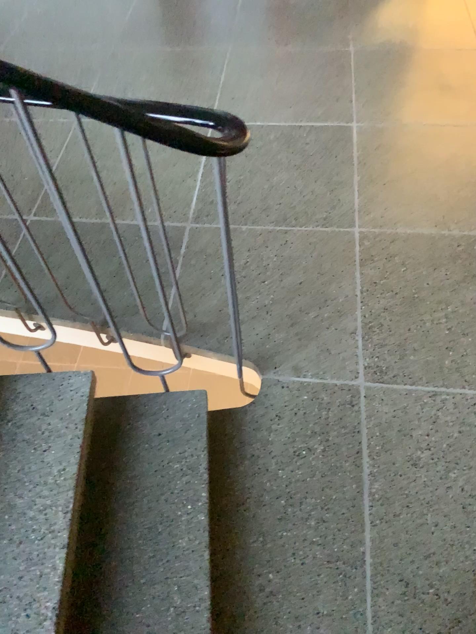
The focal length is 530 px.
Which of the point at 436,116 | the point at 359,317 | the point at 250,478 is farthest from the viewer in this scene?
the point at 436,116

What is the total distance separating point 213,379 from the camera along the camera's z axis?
1.56 meters

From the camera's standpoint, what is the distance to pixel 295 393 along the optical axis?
65.1 inches

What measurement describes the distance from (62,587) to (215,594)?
1.24 ft

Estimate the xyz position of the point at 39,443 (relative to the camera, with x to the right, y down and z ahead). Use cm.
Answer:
(-48, 33, 129)

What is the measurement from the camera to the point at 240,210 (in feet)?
7.17

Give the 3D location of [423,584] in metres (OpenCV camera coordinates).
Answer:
(0.47, 0.69, 1.32)

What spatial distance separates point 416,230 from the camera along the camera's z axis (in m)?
2.06

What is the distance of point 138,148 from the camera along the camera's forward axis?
5.96 ft

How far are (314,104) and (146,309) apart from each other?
59.0 inches

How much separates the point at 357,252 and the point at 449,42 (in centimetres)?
169

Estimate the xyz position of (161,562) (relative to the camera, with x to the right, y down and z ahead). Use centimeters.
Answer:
(-18, 60, 125)

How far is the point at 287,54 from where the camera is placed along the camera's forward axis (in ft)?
9.54

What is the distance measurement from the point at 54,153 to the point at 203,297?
761 mm

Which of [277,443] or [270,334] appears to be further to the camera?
[270,334]

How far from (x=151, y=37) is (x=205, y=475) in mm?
2704

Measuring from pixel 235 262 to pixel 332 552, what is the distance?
1.08 metres

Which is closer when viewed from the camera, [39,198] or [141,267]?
[141,267]

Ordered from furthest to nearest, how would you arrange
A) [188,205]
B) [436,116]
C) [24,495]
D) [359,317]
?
[436,116]
[188,205]
[359,317]
[24,495]

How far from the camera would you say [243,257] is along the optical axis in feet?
6.65

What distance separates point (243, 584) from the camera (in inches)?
52.7

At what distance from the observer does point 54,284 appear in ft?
5.94

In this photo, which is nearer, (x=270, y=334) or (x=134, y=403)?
(x=134, y=403)
